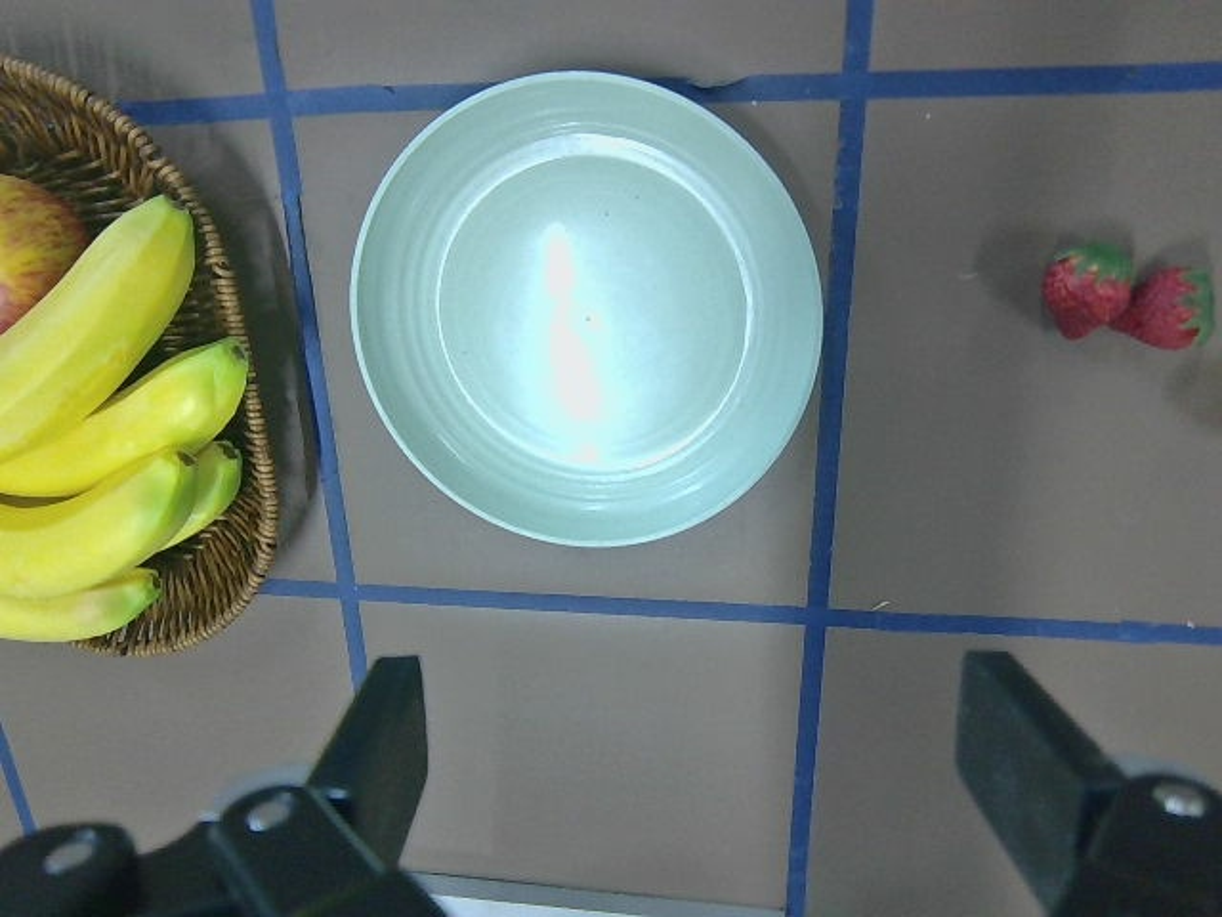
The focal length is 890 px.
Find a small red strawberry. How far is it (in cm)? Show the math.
Position in the image: (1089, 281)
Edge pixels: (1071, 249), (1108, 323)
Size in pixels = √((1108 − 1071)² + (323 − 249)²) = 83 px
Actual size ≈ 3.1 cm
Depth = focal length × actual size / size in pixels = 890 × 3.1 / 83 = 33.2 cm
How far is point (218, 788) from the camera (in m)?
0.527
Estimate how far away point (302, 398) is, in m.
0.426
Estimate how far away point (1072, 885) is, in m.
0.080
